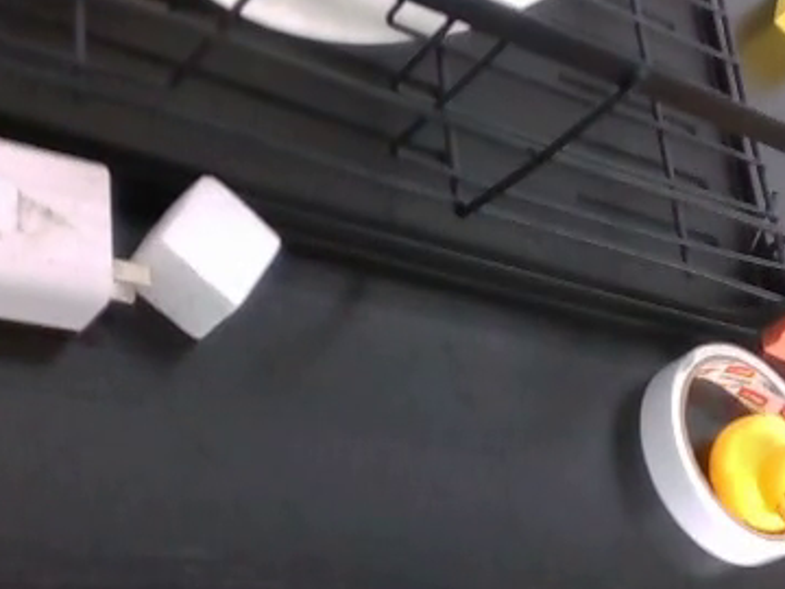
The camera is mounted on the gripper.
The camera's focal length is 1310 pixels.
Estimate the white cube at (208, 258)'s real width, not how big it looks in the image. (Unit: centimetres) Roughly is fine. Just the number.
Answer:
4
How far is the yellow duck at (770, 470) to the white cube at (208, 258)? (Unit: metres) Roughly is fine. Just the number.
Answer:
0.25
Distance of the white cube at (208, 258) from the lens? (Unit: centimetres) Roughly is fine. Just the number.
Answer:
43
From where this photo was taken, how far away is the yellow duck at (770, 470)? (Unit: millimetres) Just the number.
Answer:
545
